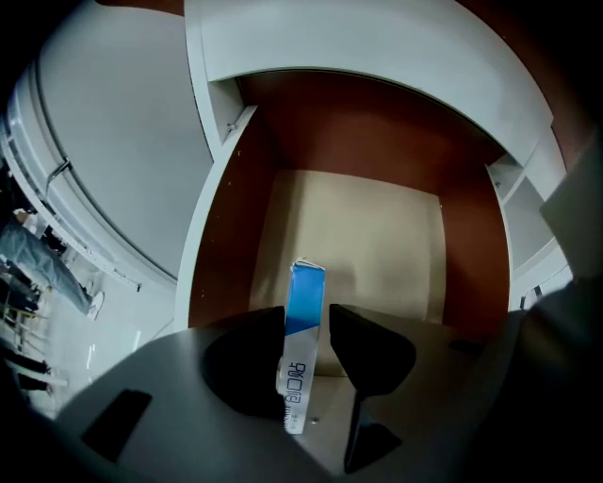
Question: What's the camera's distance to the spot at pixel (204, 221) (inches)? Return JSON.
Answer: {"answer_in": 3.5}

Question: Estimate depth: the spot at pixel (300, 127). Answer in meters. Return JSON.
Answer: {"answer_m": 0.146}

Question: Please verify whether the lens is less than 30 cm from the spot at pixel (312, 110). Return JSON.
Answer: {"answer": true}

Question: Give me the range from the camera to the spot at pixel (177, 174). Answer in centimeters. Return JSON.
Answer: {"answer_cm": 37.3}

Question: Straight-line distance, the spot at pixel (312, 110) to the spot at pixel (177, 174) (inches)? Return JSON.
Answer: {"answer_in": 20.5}

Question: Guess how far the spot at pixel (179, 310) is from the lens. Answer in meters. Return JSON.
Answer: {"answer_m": 0.073}

